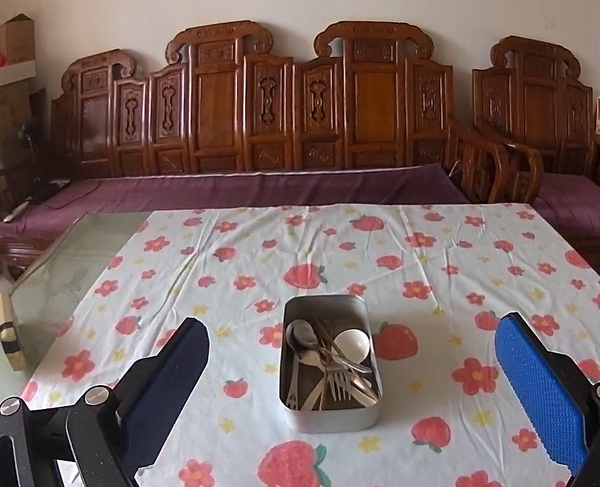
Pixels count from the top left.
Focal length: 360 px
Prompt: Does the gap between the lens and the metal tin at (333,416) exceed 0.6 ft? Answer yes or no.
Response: Yes

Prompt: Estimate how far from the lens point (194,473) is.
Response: 1.2 ft

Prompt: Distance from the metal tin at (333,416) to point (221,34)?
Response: 5.1 ft

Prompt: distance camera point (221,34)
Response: 4.5 ft

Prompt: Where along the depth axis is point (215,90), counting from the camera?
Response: 4.8 ft

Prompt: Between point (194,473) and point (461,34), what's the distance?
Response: 5.7 ft

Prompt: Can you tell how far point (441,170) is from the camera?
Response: 4.6 ft

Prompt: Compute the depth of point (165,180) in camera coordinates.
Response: 5.0 ft

